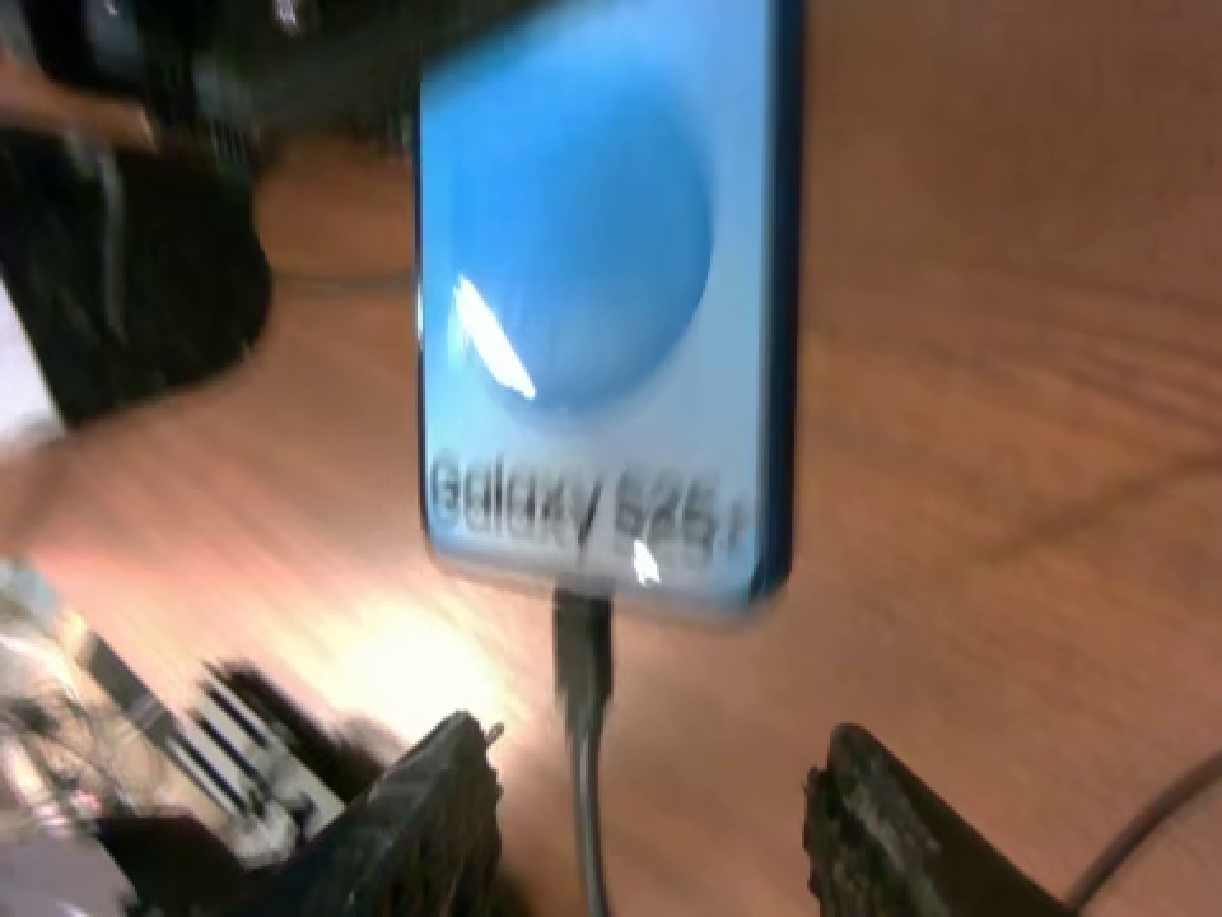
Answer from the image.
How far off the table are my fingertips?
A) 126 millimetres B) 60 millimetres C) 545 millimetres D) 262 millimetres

D) 262 millimetres

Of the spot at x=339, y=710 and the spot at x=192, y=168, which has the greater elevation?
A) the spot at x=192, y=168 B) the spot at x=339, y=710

A) the spot at x=192, y=168

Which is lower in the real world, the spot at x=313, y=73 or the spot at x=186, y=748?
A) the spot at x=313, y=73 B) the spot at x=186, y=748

B) the spot at x=186, y=748

